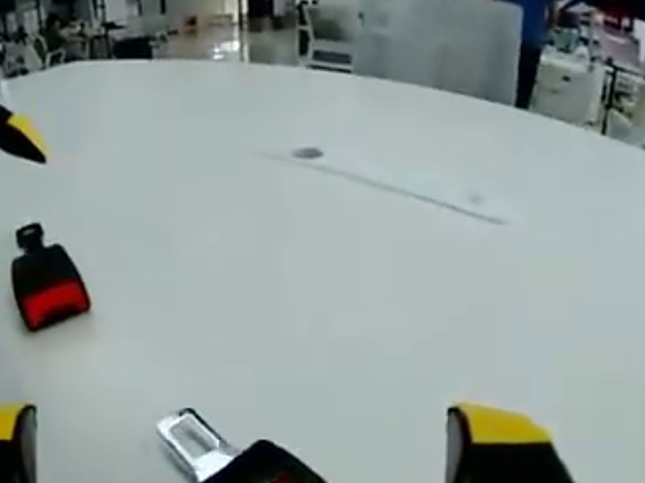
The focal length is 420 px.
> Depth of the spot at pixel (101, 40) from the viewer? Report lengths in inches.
roughly 172.3 in
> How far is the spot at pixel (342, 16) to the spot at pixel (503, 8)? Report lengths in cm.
roughly 219.0 cm
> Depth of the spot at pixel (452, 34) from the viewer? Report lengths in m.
roughly 0.929 m
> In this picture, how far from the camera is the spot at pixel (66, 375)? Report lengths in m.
roughly 0.201 m
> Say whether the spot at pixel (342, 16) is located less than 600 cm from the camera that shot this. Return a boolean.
true
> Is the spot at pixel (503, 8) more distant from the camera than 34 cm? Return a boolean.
true
